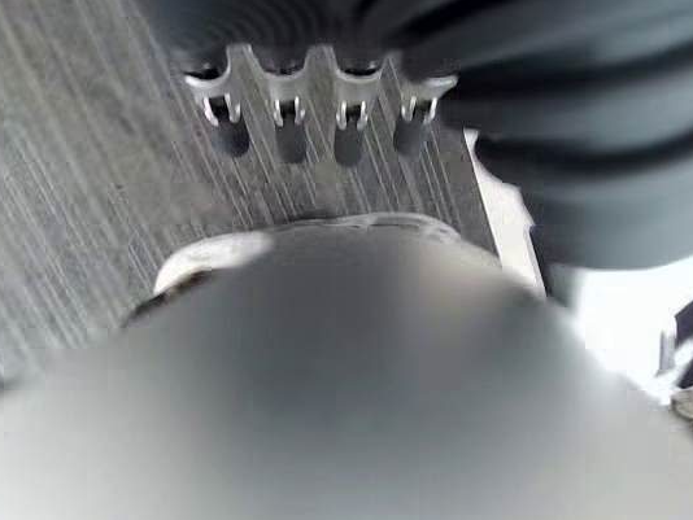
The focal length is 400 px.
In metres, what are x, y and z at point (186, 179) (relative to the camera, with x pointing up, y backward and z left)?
(0.122, -0.622, 0.245)

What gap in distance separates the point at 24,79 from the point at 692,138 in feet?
2.520

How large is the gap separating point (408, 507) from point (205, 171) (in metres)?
0.607

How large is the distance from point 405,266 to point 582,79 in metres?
0.063

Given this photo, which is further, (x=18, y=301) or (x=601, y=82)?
(x=18, y=301)

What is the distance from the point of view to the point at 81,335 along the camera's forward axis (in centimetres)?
67.0

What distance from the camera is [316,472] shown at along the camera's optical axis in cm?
7.0

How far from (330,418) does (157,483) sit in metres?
0.033

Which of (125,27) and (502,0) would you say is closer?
(502,0)

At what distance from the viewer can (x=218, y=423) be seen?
79 millimetres

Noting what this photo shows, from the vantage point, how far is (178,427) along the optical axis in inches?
3.11

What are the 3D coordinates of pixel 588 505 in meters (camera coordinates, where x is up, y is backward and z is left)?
(-0.041, -0.068, -0.041)

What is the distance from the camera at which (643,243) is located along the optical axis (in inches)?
5.26

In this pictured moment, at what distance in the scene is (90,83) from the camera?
593 millimetres

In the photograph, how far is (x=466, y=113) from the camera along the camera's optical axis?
0.280 feet

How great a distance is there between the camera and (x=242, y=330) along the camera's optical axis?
0.307 feet

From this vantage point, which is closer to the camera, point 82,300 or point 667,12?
point 667,12
